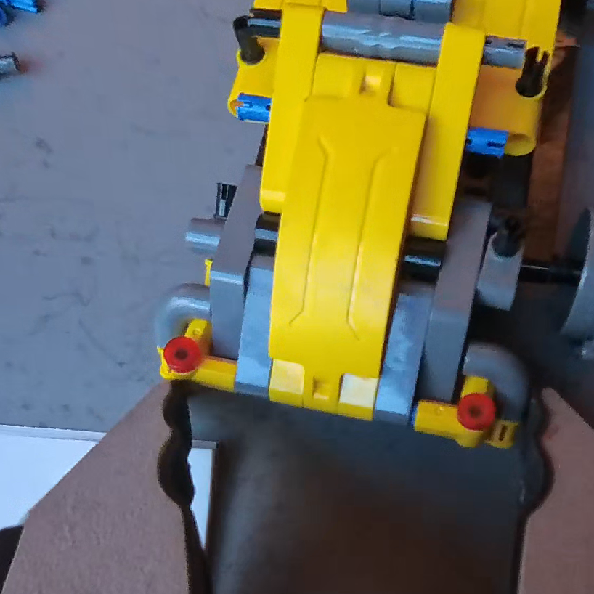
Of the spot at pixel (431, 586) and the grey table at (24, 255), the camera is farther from the grey table at (24, 255).
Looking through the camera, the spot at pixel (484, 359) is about 12 cm away.
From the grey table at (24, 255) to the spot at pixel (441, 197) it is 11 cm.
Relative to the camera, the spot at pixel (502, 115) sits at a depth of 14 cm.
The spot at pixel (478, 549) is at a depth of 13 cm.
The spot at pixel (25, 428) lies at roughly 15 cm from the camera.
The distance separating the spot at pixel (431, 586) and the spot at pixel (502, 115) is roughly 11 cm.
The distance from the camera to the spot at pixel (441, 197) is 12 cm.
